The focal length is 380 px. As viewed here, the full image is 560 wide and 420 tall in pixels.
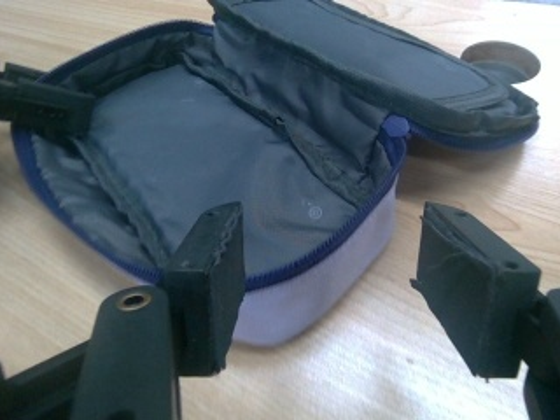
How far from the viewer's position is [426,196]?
18.7 cm

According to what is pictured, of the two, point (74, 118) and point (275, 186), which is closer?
point (275, 186)

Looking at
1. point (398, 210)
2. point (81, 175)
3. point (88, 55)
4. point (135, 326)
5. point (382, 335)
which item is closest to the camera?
point (135, 326)

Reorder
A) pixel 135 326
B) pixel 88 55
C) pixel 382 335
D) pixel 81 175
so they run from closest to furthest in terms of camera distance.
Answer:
pixel 135 326
pixel 382 335
pixel 81 175
pixel 88 55

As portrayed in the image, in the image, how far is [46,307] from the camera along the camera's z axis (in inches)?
7.10

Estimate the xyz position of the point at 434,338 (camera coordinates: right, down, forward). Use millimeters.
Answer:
(61, 51, 147)

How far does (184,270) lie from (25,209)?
19.5cm

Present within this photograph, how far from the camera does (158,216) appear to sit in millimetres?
195

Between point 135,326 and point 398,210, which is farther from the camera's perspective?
point 398,210

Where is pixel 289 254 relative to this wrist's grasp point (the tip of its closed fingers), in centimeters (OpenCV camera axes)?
(-1.0, 1.4, 6.1)

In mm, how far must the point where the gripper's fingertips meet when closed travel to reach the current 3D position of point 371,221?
39

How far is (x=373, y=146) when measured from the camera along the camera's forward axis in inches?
7.06

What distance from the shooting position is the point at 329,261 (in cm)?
13.4

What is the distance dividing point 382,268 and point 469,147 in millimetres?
70

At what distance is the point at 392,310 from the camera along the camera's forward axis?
0.511 feet

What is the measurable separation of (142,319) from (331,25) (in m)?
0.20

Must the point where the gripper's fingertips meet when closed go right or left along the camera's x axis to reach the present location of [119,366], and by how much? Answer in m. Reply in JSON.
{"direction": "left", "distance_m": 0.037}

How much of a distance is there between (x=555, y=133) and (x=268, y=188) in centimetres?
16.0

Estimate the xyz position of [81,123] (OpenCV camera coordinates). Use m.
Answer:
(-0.115, -0.050, 0.226)

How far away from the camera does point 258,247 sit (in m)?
0.18

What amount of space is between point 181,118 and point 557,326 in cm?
22.0

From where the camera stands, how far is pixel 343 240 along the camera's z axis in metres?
0.13

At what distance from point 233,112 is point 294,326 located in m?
0.14

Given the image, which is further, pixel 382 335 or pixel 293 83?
pixel 293 83

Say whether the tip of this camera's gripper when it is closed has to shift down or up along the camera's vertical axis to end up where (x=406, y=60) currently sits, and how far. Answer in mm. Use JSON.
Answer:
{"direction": "up", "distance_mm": 83}

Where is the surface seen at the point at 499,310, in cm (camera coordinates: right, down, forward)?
(4.1, 1.9, 6.9)

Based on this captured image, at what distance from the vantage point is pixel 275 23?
0.22m
